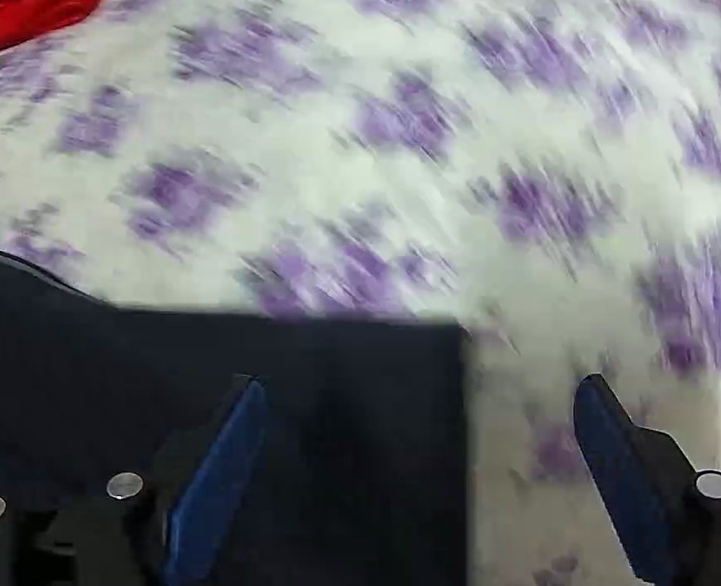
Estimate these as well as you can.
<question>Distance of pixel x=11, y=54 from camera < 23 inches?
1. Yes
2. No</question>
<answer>1. Yes</answer>
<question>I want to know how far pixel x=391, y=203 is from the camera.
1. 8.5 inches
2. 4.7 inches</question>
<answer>1. 8.5 inches</answer>
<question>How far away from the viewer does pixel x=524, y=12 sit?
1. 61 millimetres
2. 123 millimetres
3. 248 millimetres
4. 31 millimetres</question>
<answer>3. 248 millimetres</answer>
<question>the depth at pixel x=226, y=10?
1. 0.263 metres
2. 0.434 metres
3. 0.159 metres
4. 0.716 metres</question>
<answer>1. 0.263 metres</answer>
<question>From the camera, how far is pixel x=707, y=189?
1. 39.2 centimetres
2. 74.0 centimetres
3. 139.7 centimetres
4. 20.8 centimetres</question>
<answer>4. 20.8 centimetres</answer>
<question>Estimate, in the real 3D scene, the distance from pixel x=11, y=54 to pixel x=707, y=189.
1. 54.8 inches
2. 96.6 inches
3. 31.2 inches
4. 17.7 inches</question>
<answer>4. 17.7 inches</answer>
